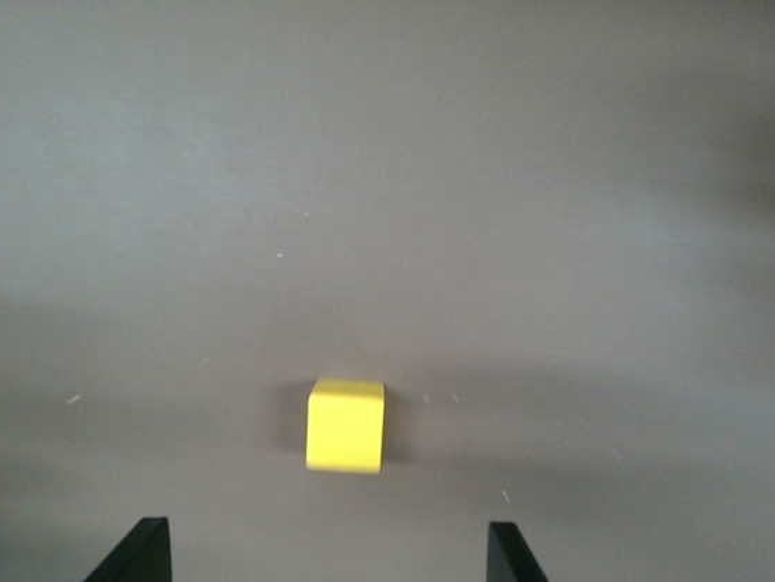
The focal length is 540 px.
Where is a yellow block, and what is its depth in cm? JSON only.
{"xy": [346, 409], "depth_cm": 35.2}
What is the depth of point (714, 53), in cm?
36.9
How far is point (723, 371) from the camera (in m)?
0.402
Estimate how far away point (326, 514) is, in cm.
42.2
